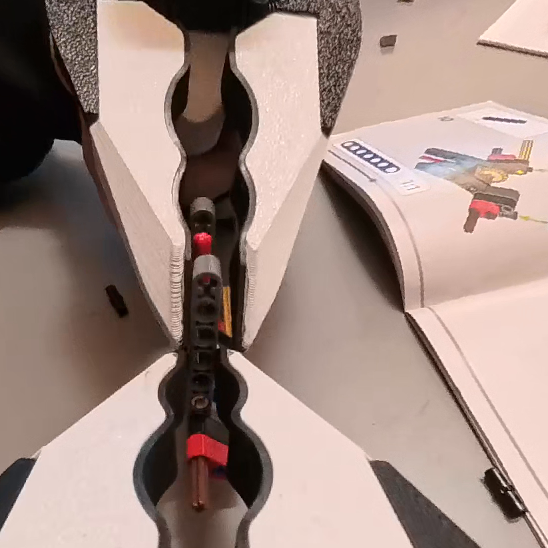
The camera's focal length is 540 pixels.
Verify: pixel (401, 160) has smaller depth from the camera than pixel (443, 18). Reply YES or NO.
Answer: YES
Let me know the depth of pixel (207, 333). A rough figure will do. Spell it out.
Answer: Fourteen centimetres
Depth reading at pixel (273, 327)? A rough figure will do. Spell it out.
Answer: Twenty-two centimetres
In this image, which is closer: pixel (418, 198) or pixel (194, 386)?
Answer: Pixel (194, 386)
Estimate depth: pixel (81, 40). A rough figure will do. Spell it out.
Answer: Sixteen centimetres
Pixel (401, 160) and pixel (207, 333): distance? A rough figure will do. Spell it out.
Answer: Seventeen centimetres
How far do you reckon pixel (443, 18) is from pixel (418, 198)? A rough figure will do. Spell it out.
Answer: Twenty-two centimetres
